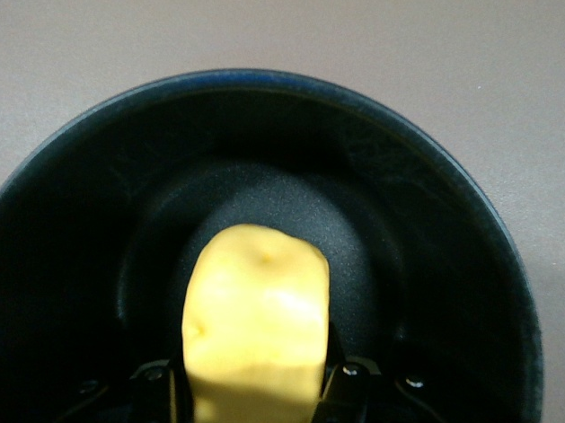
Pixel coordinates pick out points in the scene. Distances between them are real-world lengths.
Between point (37, 209) and point (384, 148), the distance is 115 millimetres.
A string stretched from point (312, 400) to point (504, 272) would measure 74 millimetres.
Straight-line distance, point (29, 203) to point (119, 79): 110 millimetres.
Measured from the camera, point (136, 218) is 179 millimetres away.
The distance from the camera to point (504, 272) comes out to 97 millimetres.
From the lens, point (37, 209) is about 114 millimetres away.
From the camera's viewpoint, the farther of point (312, 400) and point (119, 79) is point (119, 79).
The camera sees point (384, 148) at a depth of 112 millimetres.
